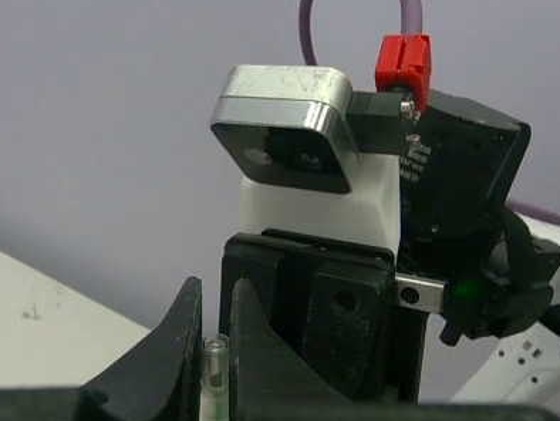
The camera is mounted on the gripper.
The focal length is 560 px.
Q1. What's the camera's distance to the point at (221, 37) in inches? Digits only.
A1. 29.0

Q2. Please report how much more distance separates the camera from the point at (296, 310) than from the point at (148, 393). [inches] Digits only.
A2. 4.5

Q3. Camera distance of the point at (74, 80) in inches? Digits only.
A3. 31.4

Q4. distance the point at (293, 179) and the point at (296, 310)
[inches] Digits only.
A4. 1.7

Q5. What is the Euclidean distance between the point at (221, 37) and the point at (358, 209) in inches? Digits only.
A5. 23.7

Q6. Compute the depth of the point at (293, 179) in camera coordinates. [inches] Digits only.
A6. 7.5

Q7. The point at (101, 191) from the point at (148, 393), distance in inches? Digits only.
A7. 31.6

